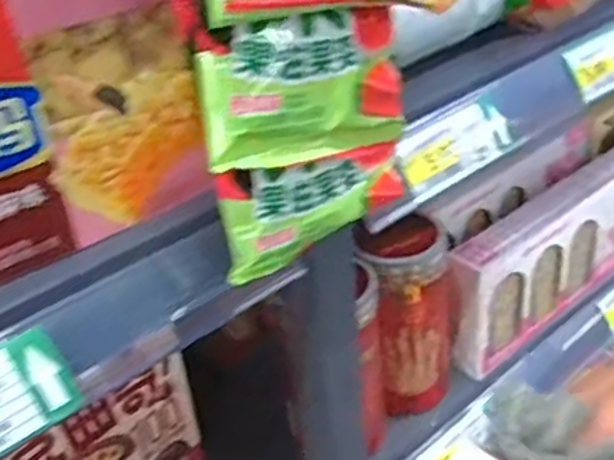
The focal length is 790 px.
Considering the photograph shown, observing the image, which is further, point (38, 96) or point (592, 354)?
point (592, 354)

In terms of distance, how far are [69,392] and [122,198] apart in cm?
9.1

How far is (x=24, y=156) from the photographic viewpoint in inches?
12.91

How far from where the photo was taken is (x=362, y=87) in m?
0.327

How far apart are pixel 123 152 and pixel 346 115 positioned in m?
0.103

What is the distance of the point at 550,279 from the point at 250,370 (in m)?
0.271

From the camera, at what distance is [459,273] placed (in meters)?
0.604

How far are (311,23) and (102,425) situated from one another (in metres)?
0.327

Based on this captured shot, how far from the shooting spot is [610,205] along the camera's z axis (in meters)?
0.704

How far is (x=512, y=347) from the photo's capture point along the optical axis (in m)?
0.672

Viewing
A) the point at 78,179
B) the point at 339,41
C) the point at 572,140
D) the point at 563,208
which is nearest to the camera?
the point at 339,41

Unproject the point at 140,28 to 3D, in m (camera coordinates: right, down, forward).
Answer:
(-0.072, -0.088, 0.346)

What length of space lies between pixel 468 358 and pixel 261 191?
0.374m

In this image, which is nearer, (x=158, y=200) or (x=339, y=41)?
(x=339, y=41)

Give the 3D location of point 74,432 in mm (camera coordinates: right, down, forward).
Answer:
(-148, 129, 503)

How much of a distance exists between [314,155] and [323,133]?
0.010 m

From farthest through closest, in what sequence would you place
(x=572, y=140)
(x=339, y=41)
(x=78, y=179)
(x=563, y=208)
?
(x=572, y=140) → (x=563, y=208) → (x=78, y=179) → (x=339, y=41)

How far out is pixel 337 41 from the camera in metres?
0.312

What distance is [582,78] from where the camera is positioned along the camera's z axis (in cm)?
53.6

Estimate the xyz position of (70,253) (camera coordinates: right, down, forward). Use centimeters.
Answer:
(-10.7, 1.1, 36.1)

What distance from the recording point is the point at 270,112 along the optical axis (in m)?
0.299

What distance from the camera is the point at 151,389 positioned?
539 mm

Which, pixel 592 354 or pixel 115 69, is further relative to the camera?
pixel 592 354
